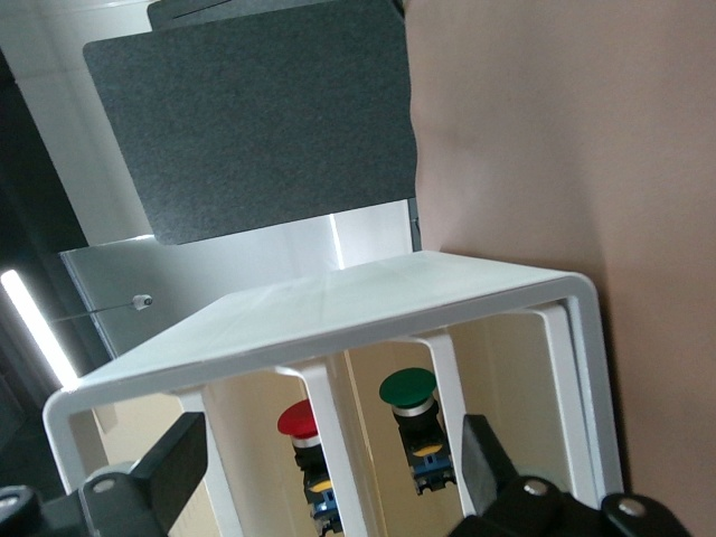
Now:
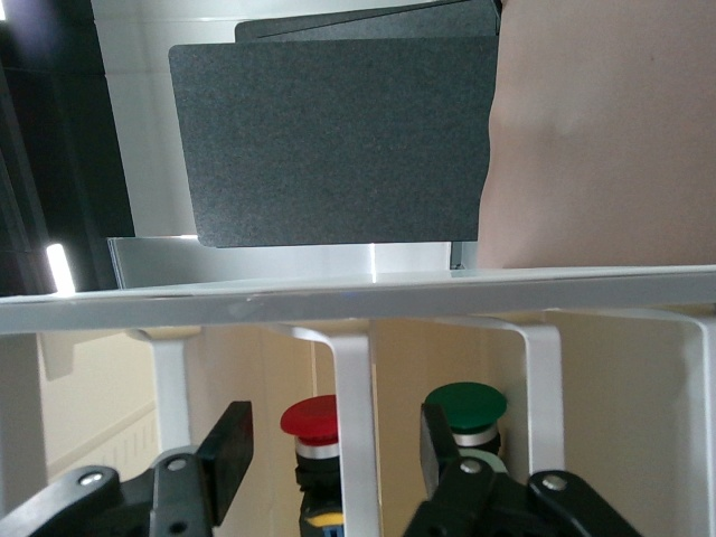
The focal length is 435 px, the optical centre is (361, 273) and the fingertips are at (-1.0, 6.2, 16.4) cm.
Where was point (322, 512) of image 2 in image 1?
[319, 482]
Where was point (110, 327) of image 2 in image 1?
[148, 394]
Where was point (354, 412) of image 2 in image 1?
[325, 415]
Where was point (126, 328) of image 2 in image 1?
[160, 393]
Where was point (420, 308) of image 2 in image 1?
[356, 342]
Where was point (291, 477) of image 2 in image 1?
[292, 462]
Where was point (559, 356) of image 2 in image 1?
[453, 353]
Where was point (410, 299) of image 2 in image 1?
[348, 338]
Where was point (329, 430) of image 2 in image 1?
[312, 427]
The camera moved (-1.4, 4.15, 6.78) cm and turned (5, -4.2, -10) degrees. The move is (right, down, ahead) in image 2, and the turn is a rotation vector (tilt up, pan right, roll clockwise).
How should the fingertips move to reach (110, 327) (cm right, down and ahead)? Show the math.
Match in image 1: (148, 394)
Lens distortion: small
Without the rotation = (148, 394) rotated by (-5, 4.2, 10) degrees = (161, 395)
Disparity in y = 395 - 327 = 68 px
Pixels from centre = 395 - 273 = 122 px
Depth = (focal length · move down - pixels from centre · move ahead) / disparity = (435 · 4.15 - 122 · 6.78) / 68 = (1805.25 - 827.16) / 68 = 978.09 / 68 = 14.4 cm
Right of the camera = (x - centre x) · depth / focal length = (110 - 361) · 14.4 / 435 = -8.3 cm
Down from the camera = (y - centre y) · depth / focal length = (327 - 273) · 14.4 / 435 = 1.8 cm
From the fingertips = (right, down, depth) - fingertips = (-8.3, 1.8, 14.4) - (-1.0, 6.2, 16.4) = (-7.3, -4.4, -2.0) cm
Between the fingers? no
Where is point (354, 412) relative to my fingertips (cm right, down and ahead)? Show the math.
Match in image 1: (325, 415)
Lens distortion: small
Without the rotation = (325, 415) rotated by (-5, 4.2, 10) degrees = (328, 451)
Disparity in y = 451 - 412 = 39 px
Pixels from centre = 451 - 273 = 178 px
Depth = (focal length · move down - pixels from centre · move ahead) / disparity = (435 · 4.15 - 178 · 6.78) / 39 = (1805.25 - 1206.84) / 39 = 598.41 / 39 = 15.3 cm
Right of the camera = (x - centre x) · depth / focal length = (354 - 361) · 15.3 / 435 = -0.2 cm
Down from the camera = (y - centre y) · depth / focal length = (412 - 273) · 15.3 / 435 = 4.9 cm
From the fingertips = (right, down, depth) - fingertips = (-0.2, 4.9, 15.3) - (-1.0, 6.2, 16.4) = (0.8, -1.3, -1.1) cm
Between the fingers? maybe
